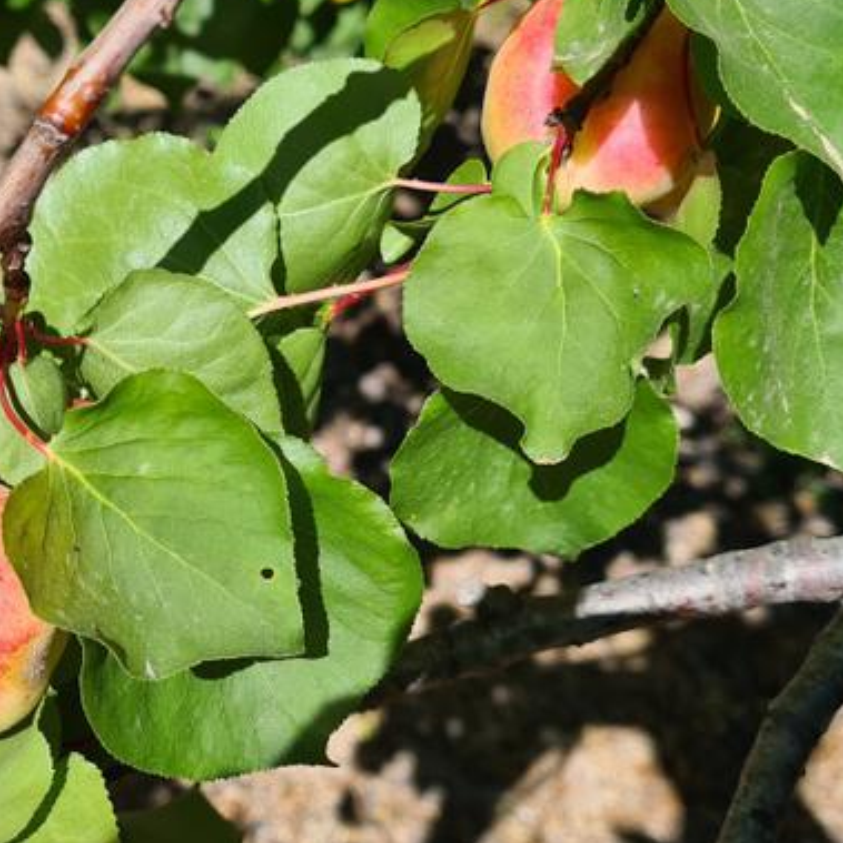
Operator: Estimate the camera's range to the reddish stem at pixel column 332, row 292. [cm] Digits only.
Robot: 34.0
